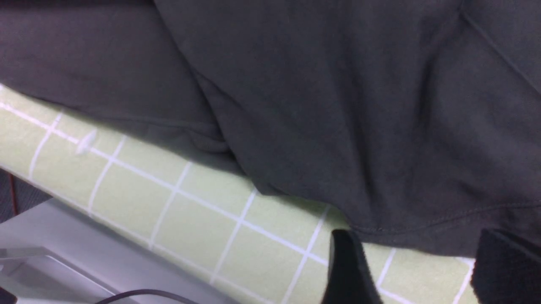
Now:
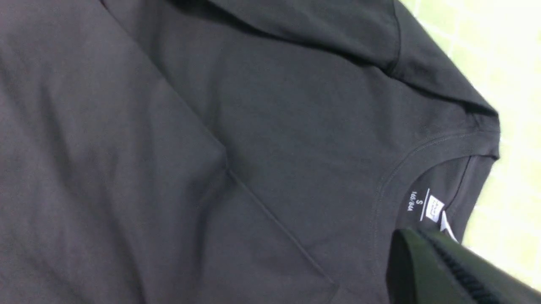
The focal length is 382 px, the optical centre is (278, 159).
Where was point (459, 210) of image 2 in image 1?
out of view
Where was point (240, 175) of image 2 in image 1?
[477, 19]
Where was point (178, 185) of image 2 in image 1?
[402, 29]
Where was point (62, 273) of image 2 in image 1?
[286, 112]
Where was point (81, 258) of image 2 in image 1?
[303, 99]
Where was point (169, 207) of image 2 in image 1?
[392, 52]
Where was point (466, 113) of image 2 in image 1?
out of view
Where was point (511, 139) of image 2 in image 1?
out of view
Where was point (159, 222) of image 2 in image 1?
[380, 67]
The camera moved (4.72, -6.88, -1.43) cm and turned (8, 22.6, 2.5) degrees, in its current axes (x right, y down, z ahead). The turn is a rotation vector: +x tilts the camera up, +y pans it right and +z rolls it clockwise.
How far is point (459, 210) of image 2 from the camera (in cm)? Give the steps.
Same point in image 1: out of view, so can't triangulate
Depth ~ 35.7 cm
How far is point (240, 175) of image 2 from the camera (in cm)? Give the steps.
Same point in image 1: (477, 19)
Lens distortion: small
Corrected for the turn = (477, 19) rotated by (-8, -22.6, -2.5) degrees = (303, 84)
Disparity in y = 84 - 175 = -91 px
Pixels from centre = 84 - 159 = -75 px
Depth = (focal length * move down - pixels from centre * move ahead) / disparity = (382 * (-6.88) - (-75) * (-1.43)) / (-91) = (-2628.16 - 107.25) / (-91) = -2735.41 / (-91) = 30.1 cm
